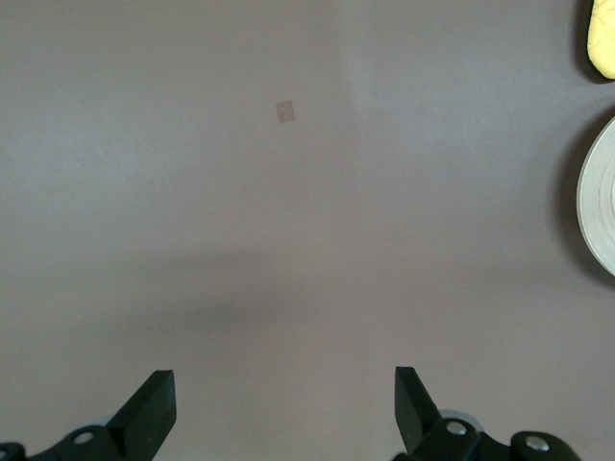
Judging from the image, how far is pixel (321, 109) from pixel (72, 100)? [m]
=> 0.380 m.
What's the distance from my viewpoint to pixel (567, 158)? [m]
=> 0.534 m.
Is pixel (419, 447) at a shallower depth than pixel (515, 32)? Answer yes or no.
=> Yes.
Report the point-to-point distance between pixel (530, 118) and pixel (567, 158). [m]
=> 0.080 m.
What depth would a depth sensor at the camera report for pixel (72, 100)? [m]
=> 0.562 m.
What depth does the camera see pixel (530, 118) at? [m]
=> 0.529 m.
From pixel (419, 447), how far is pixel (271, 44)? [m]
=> 0.553 m.
